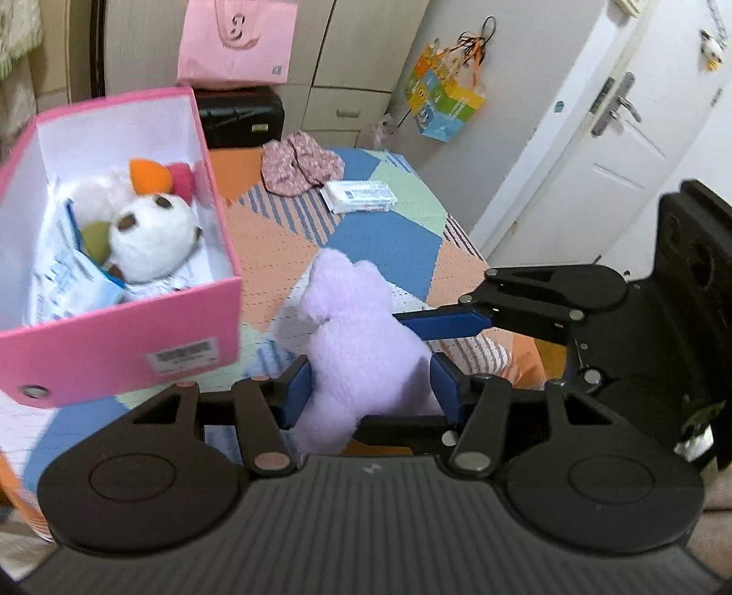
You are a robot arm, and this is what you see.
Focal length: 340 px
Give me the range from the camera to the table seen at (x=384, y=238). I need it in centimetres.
I'd estimate 40.4 cm.
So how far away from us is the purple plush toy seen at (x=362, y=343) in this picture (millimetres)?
Its depth is about 154 mm.
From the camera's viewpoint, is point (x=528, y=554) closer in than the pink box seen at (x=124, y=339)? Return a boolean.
true
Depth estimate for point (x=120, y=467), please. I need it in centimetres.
The camera is 4.5 cm from point (x=120, y=467).
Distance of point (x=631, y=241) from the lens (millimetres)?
1274 mm.
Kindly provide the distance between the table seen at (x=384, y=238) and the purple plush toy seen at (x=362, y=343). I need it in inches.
Estimated: 10.4 in.
